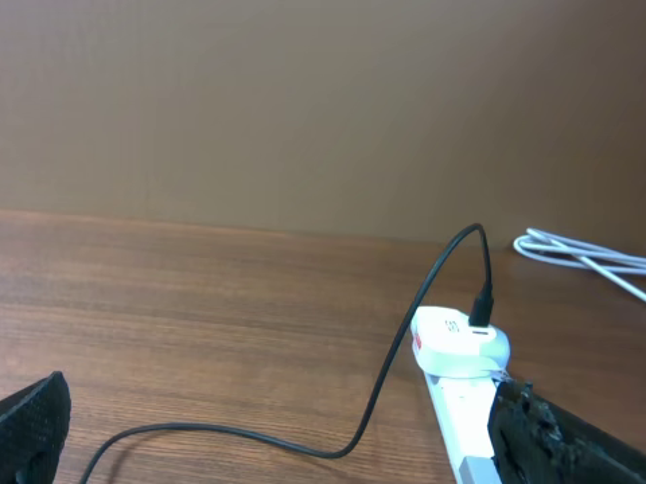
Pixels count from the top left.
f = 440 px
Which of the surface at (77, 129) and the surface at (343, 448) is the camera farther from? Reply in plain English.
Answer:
Farther: the surface at (77, 129)
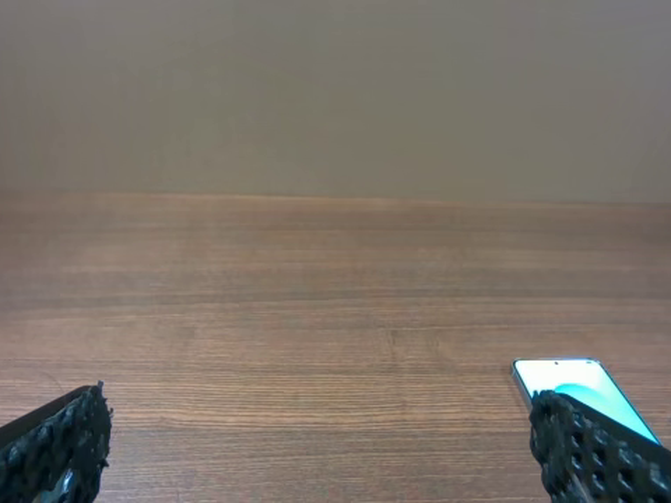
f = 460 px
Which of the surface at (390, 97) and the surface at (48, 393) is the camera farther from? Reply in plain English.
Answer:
Farther: the surface at (390, 97)
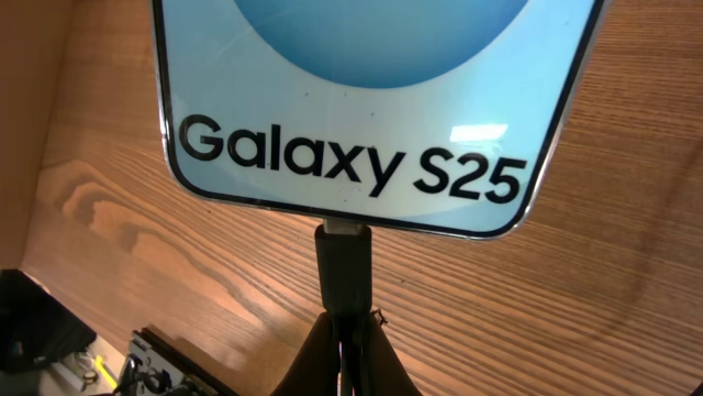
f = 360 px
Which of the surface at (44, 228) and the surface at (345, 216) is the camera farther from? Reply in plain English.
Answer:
Farther: the surface at (44, 228)
